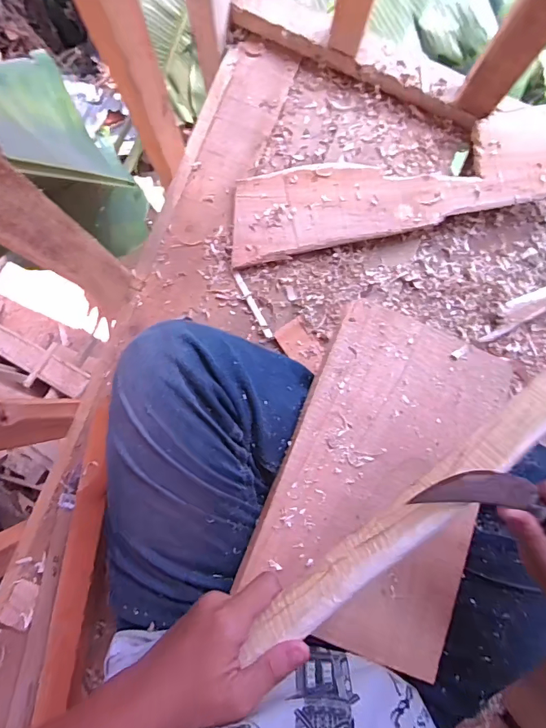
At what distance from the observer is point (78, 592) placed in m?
0.561

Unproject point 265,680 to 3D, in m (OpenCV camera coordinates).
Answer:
(-0.005, 0.209, 0.282)

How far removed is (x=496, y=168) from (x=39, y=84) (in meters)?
0.944

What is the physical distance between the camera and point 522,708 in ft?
1.882

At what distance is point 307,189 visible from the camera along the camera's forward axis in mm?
604

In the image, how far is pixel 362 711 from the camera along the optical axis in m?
0.309

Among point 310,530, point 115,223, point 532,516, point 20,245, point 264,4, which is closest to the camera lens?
point 532,516

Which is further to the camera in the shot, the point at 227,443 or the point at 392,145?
the point at 392,145

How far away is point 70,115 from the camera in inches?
39.63

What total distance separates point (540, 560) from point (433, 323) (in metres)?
0.386

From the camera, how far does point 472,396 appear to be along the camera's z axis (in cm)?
46.3

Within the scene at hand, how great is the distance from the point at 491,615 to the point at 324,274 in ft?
1.494

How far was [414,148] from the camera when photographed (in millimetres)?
636

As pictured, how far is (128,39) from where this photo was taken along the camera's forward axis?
39.9 cm

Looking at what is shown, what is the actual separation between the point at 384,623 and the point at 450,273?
46.8 centimetres

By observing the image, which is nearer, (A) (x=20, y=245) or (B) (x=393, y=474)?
(A) (x=20, y=245)

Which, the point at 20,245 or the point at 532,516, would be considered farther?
the point at 20,245

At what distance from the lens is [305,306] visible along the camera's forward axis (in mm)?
624

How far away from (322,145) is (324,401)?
415 mm

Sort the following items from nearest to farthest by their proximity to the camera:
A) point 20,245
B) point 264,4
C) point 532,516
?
point 532,516
point 20,245
point 264,4

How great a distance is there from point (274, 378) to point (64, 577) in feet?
1.349

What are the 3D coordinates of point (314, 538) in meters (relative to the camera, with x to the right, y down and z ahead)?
(0.039, 0.165, 0.404)

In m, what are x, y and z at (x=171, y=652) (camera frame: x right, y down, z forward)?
(-0.072, 0.204, 0.303)
